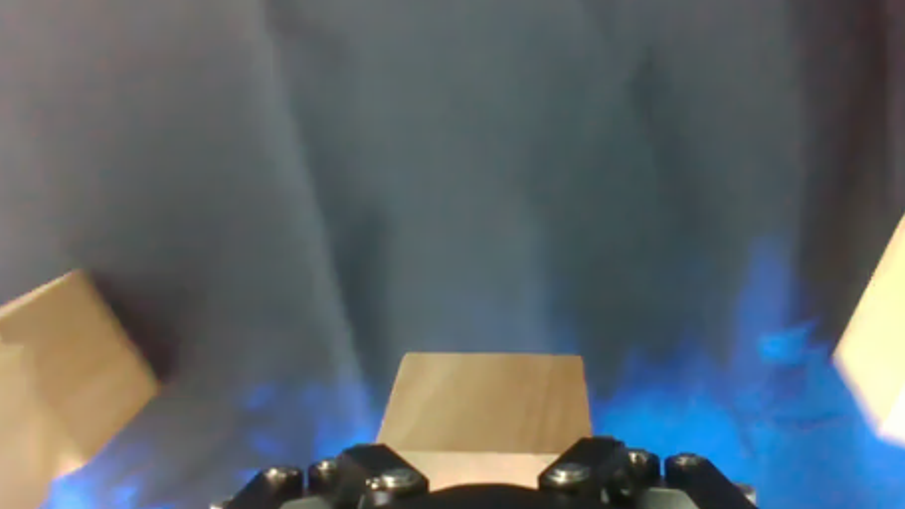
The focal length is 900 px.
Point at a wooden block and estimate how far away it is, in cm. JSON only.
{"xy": [92, 374], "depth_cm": 33.9}
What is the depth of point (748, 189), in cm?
32.2
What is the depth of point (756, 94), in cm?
31.2
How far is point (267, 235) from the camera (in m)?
0.345
